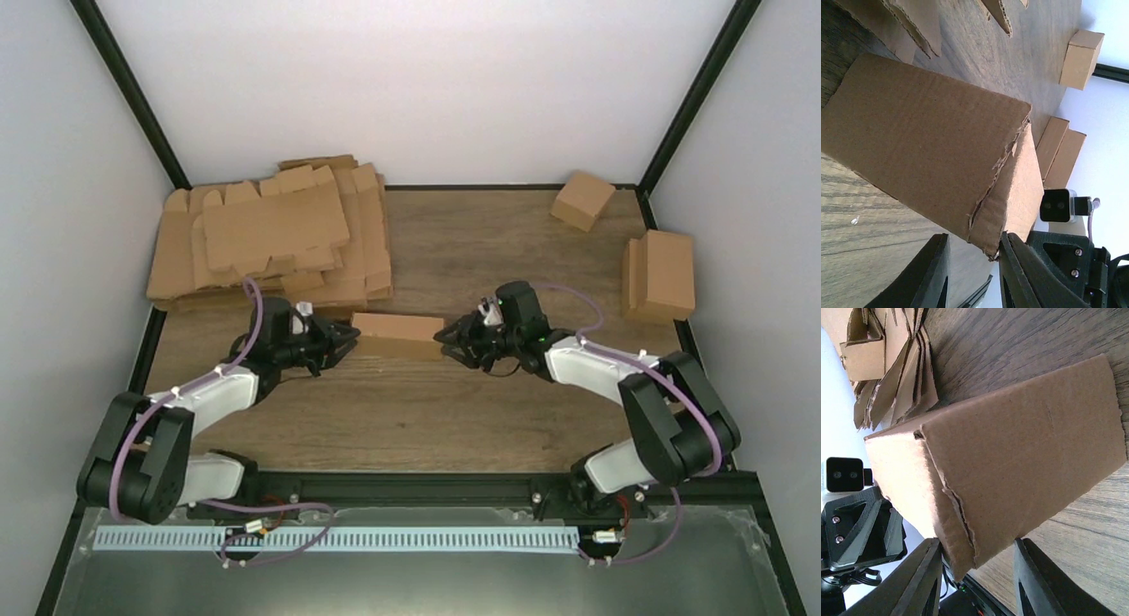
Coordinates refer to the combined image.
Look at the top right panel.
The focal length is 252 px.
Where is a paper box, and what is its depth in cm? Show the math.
Position in the image: (926, 147)
Edge pixels: (905, 204), (977, 87)
Size in pixels = sqrt((977 - 905)^2 + (204 - 87)^2) = 137 px
Real size: about 5.5 cm
Distance = focal length * real size / size in pixels = 252 * 5.5 / 137 = 10.1 cm
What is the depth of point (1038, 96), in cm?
48.8
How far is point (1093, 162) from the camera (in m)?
0.76
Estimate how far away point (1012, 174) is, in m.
0.10
